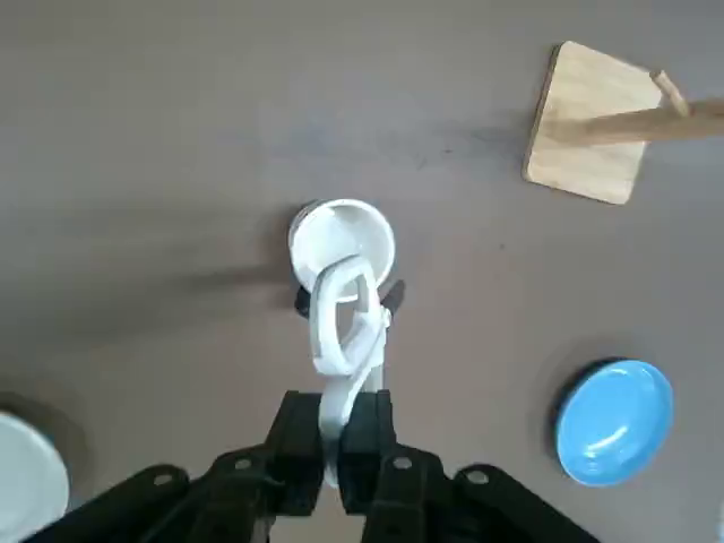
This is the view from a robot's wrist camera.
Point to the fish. Fish not visible
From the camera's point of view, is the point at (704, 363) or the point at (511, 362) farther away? The point at (704, 363)
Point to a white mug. (341, 240)
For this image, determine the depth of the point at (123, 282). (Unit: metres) 0.436 m
